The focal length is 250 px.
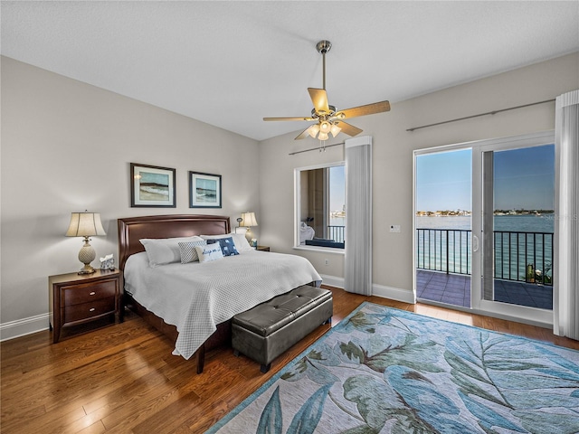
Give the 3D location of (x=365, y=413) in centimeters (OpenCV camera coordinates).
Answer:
(51, 133, 166)

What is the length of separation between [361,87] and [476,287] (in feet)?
10.2

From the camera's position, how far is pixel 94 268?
3086 mm

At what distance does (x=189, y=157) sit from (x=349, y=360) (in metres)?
3.90

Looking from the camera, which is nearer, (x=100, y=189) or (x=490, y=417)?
(x=490, y=417)

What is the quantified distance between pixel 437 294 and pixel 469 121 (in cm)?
263

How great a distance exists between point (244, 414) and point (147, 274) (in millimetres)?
1976

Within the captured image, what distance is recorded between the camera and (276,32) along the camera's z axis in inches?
90.9

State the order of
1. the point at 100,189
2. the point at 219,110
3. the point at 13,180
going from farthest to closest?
the point at 219,110, the point at 100,189, the point at 13,180

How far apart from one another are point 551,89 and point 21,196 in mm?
6026

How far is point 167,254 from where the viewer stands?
324 cm

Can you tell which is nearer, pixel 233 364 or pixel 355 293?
pixel 233 364

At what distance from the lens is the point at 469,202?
3.50m

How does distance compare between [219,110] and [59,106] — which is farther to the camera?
[219,110]

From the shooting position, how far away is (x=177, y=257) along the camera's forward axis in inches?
131

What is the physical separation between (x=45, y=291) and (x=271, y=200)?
3.80 meters

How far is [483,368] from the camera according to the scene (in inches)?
83.6

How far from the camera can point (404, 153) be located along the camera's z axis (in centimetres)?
371

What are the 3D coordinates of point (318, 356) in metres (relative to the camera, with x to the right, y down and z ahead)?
(0.27, 1.30, 2.29)

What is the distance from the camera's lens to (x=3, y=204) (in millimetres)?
2617

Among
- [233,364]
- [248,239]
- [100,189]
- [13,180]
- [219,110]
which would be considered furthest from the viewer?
[248,239]

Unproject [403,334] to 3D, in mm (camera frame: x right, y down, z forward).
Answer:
(1254, 1294, 2689)

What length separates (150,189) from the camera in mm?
3803
